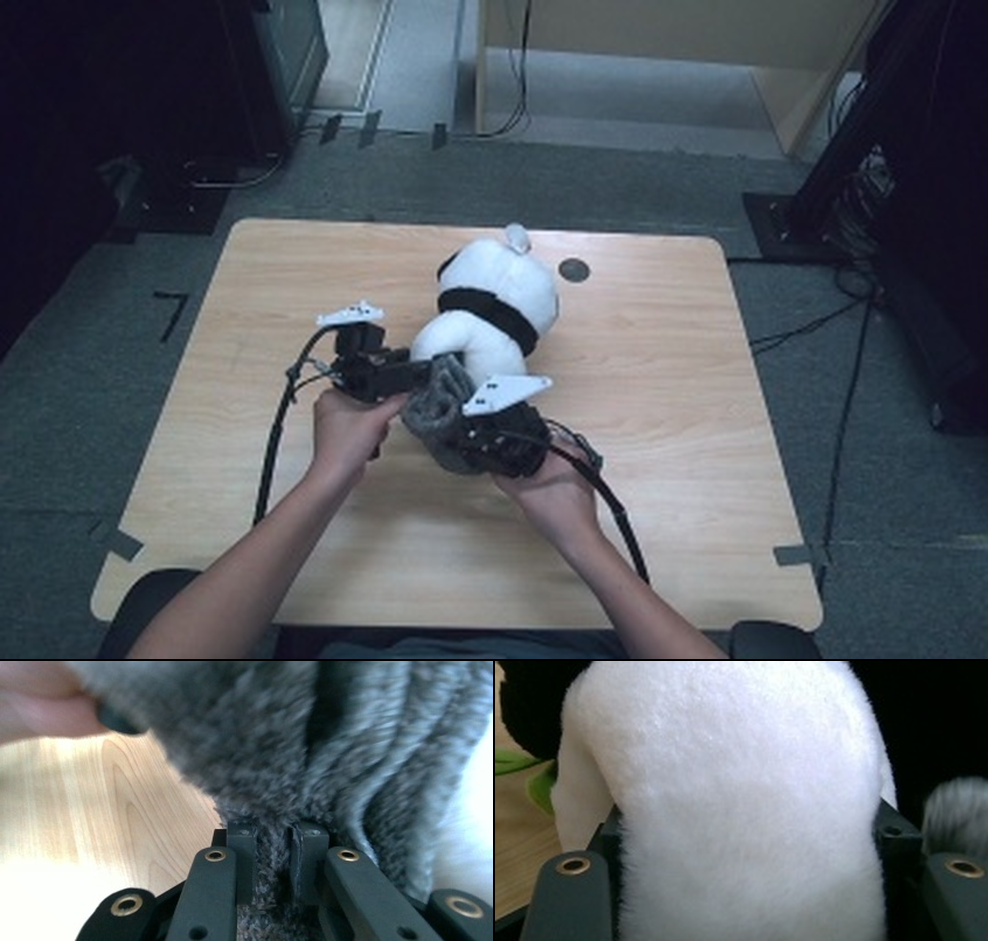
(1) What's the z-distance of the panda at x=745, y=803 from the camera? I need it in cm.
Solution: 7 centimeters
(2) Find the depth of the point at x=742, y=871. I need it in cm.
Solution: 7 centimeters
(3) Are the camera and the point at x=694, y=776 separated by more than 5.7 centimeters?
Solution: Yep
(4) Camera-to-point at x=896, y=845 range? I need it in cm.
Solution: 8 centimeters
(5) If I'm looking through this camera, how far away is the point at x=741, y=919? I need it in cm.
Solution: 7 centimeters
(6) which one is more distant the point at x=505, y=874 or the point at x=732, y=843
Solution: The point at x=505, y=874
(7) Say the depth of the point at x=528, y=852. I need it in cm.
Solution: 19 centimeters
